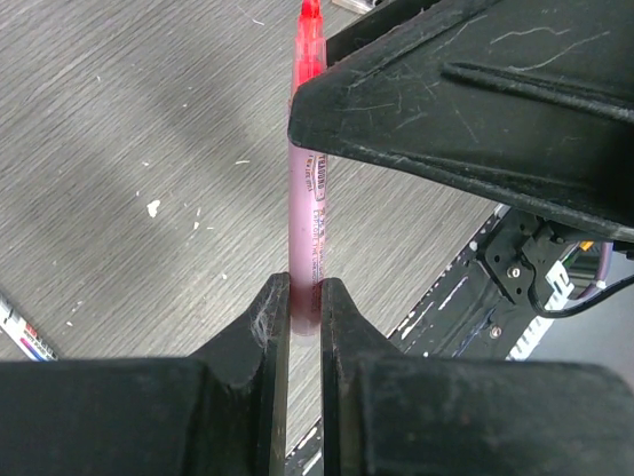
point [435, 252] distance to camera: 37.2 cm.
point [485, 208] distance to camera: 39.4 cm.
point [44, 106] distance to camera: 24.6 cm.
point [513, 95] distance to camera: 9.5 cm.
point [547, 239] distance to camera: 41.0 cm.
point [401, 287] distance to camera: 35.8 cm.
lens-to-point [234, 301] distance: 29.9 cm.
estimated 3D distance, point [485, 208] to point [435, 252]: 6.6 cm.
